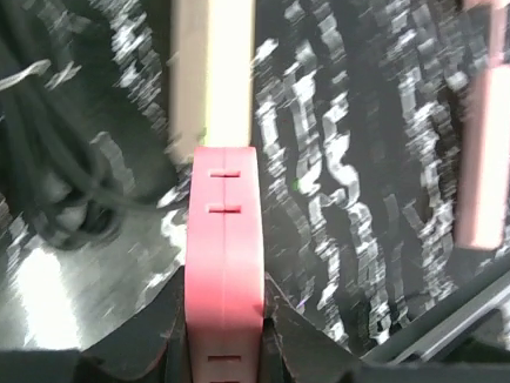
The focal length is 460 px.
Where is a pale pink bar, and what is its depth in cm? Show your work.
Location: (494, 112)
Edge pixels: (476, 248), (497, 66)
Apparent size = sqrt((497 - 476)^2 + (248 - 66)^2) = 183 px
Physical size ≈ 20.0 cm
Distance = focal length * physical size / apparent size = 460 * 20.0 / 183 = 50.3 cm
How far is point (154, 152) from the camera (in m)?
0.302
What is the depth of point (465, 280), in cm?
53.9
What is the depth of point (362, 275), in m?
0.429
